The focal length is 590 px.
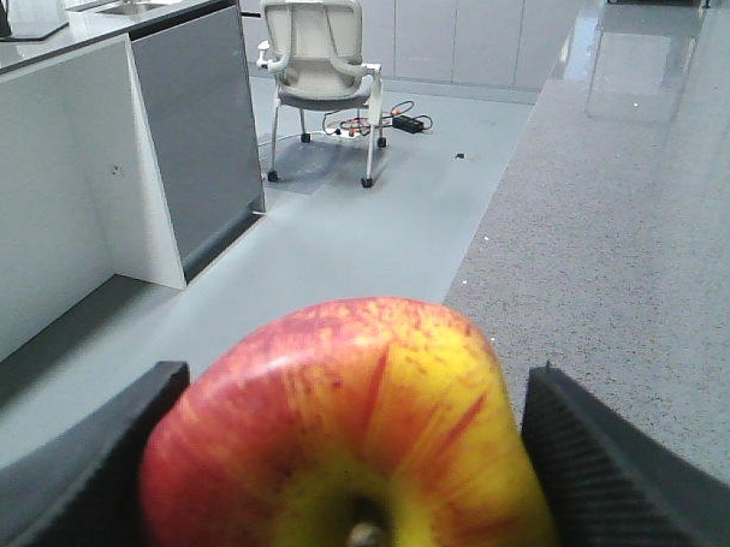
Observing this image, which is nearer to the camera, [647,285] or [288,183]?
[647,285]

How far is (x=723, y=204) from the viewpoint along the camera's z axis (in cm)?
94.4

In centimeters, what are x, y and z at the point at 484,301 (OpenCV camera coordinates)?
(15.0, 3.5, 75.1)

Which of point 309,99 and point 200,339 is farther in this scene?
point 309,99

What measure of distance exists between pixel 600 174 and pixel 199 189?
1557 millimetres

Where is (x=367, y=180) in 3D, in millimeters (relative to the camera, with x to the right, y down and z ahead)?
(11, -453, 2883)

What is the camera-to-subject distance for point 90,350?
1.951 metres

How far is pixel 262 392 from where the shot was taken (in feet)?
0.304

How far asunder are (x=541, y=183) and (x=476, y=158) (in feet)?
7.115

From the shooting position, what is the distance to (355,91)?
269.9 cm

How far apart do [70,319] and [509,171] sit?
1.695 m

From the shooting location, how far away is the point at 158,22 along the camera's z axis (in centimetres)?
182.9

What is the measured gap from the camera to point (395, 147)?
129.21 inches

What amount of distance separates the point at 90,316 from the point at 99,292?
0.467 feet

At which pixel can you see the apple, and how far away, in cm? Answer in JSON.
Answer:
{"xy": [340, 387], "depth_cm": 9.2}

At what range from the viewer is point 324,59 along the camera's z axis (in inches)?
102.65

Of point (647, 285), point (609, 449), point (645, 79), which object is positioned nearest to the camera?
point (609, 449)

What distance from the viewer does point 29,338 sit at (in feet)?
6.595
